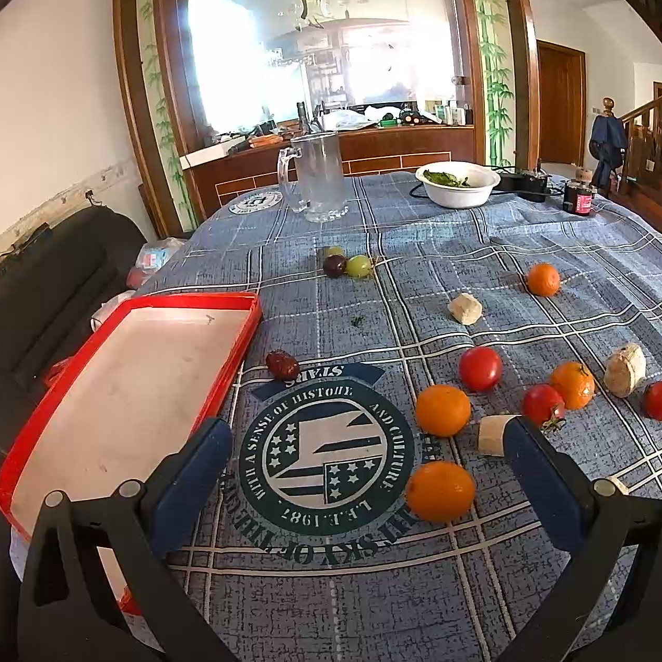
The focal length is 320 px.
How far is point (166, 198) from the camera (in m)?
1.30
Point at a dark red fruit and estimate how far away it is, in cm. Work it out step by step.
Location: (282, 366)
Endpoints: (269, 352), (295, 378)
Size in the image = √((295 - 269)² + (378 - 352)²) = 37 px
True size ≈ 2.9 cm
Distance from the camera = focal length × true size / size in the image = 320 × 2.9 / 37 = 25.1 cm
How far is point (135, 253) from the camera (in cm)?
105.0
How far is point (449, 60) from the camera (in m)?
1.02
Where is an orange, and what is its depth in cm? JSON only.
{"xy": [439, 490], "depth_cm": 14.2}
